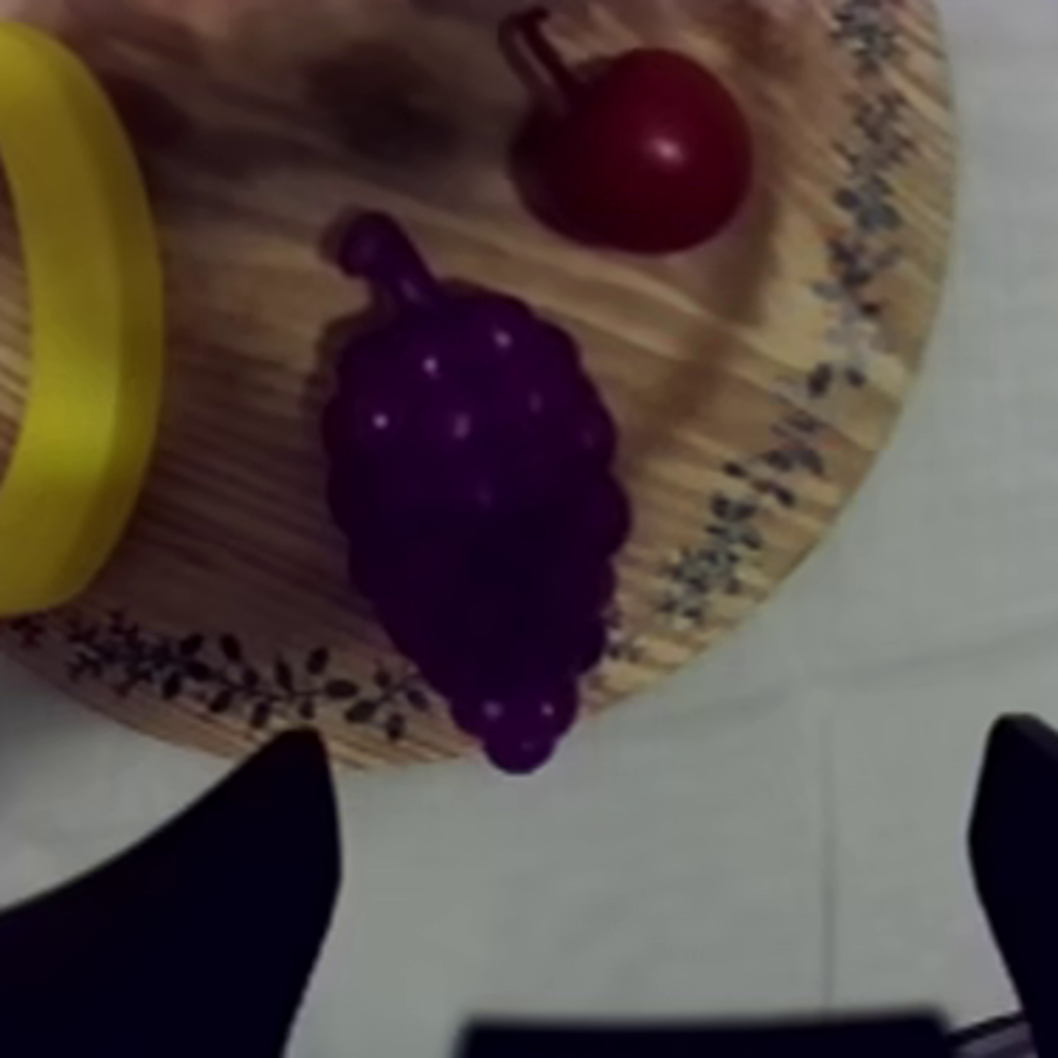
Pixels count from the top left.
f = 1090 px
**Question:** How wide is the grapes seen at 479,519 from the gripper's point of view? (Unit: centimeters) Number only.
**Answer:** 7

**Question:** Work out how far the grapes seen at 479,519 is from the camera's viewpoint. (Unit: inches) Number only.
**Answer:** 9

